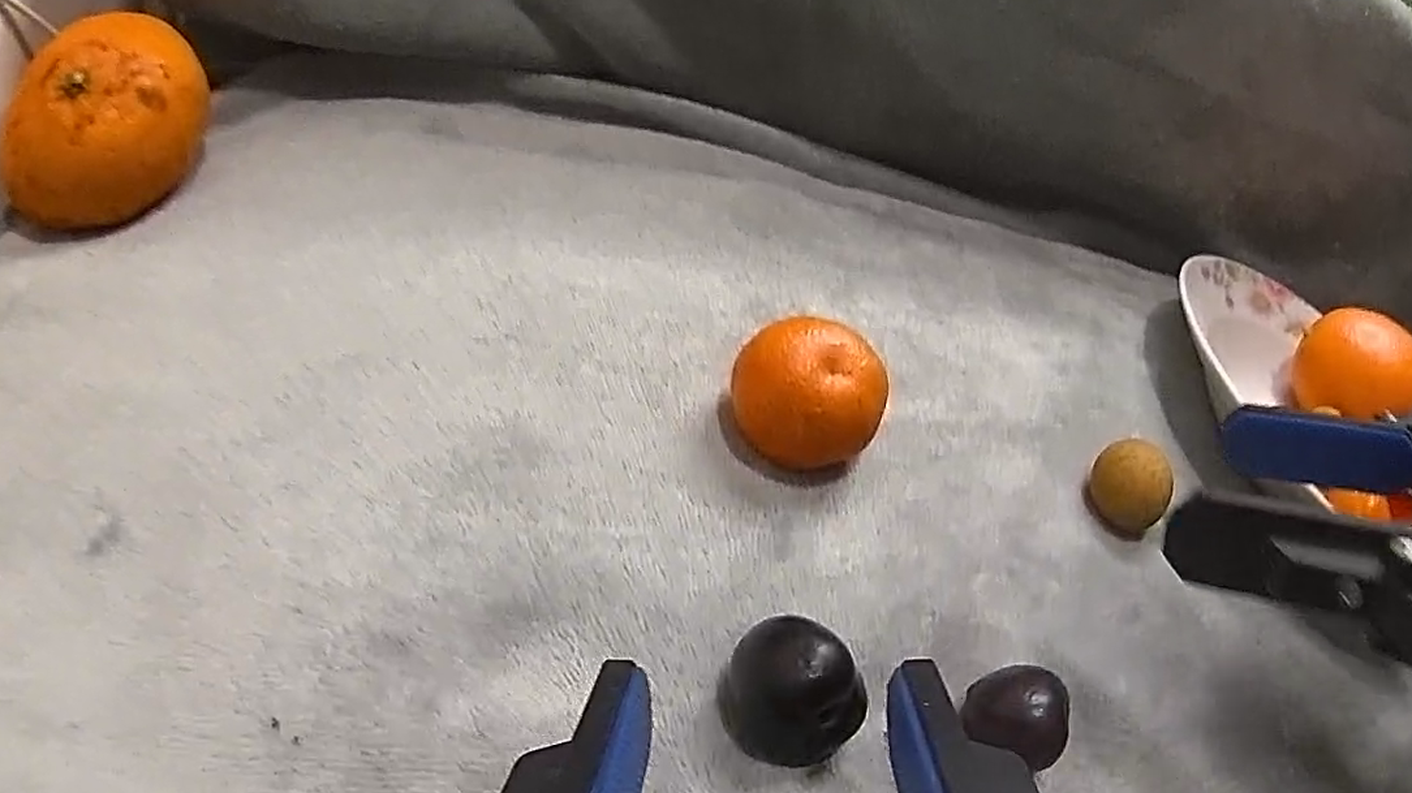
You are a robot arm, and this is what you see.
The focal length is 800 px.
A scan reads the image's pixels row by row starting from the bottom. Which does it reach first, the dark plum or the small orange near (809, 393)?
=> the dark plum
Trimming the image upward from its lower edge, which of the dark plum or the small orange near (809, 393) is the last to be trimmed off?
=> the small orange
